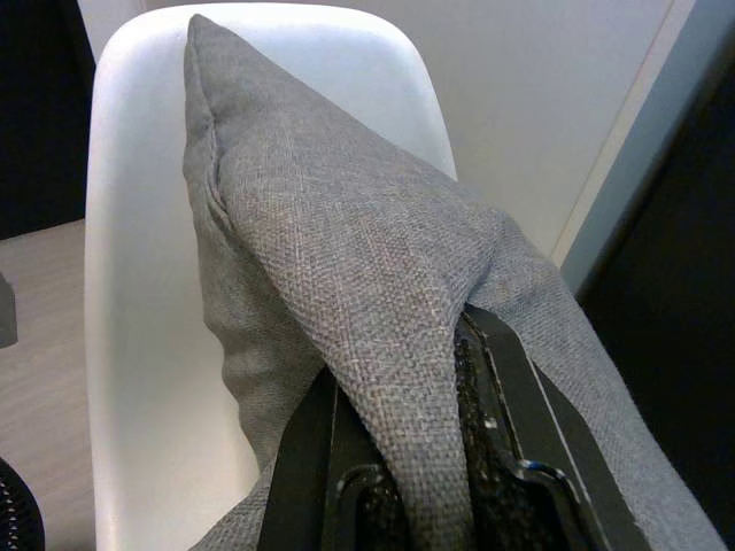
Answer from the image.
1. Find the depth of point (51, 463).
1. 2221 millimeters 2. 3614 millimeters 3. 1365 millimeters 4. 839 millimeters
4.
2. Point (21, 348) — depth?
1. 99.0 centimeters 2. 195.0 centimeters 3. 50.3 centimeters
1.
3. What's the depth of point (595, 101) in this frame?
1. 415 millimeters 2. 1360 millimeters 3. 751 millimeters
1.
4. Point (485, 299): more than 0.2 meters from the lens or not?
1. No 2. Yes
1.
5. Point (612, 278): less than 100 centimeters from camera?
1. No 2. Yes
2.
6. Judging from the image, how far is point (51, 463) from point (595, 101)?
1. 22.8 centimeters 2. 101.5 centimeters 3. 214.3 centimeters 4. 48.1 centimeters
2.
